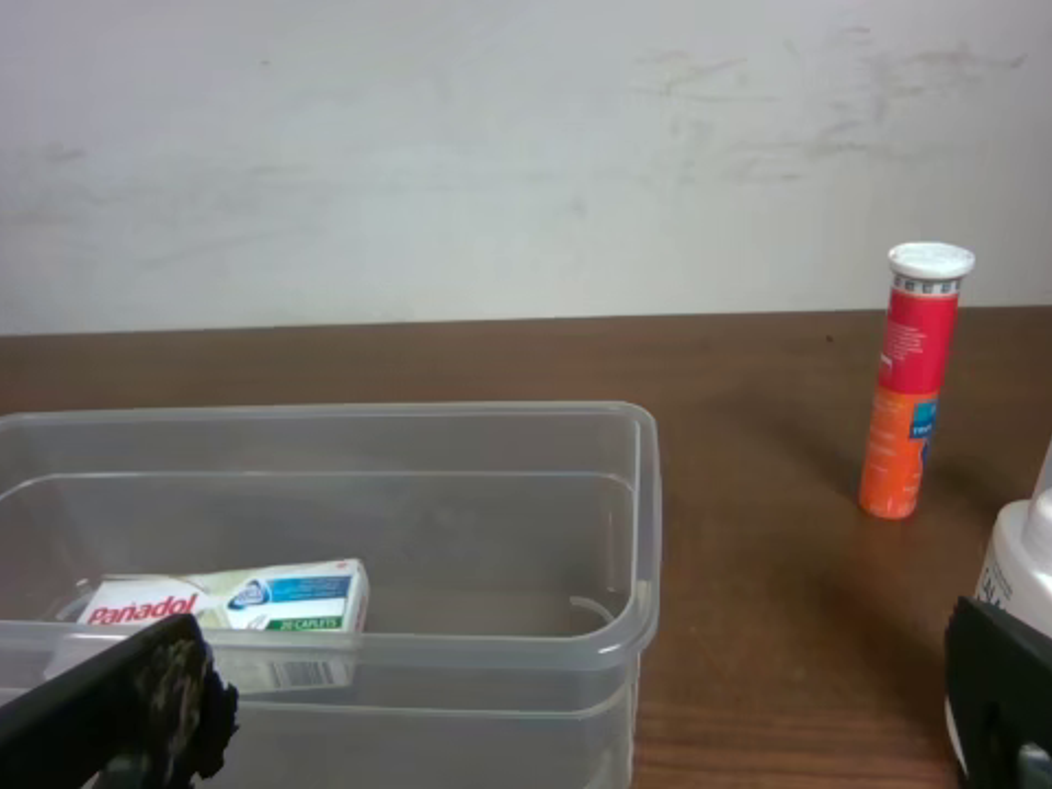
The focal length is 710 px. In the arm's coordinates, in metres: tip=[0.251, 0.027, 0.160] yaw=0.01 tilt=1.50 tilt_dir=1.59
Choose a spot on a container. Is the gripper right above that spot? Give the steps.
Container: at (489, 502)
Going straight down, the gripper lands: below the image
Gap right in the image ≈ -0.038 m
Gap up in the image ≈ 0.190 m
Image right, in the arm's axes = (cos(yaw), sin(yaw)) = (cos(0.01), sin(0.01)) = (1.000, 0.010)
Image up, in the arm's axes = (-sin(yaw), cos(yaw)) = (-0.010, 1.000)
Move = gap right × image right + gap up × image up = -0.038 × (1.000, 0.010) + 0.190 × (-0.010, 1.000) = (-0.040, 0.190) m
New position = tip + move = (0.251, 0.027) + (-0.040, 0.190) = (0.211, 0.217) m
Distance to move = √((-0.040)² + 0.190²) = 0.194 m
Lined up (within 0.02 m)? 0.194 ≥ 0.02, so no
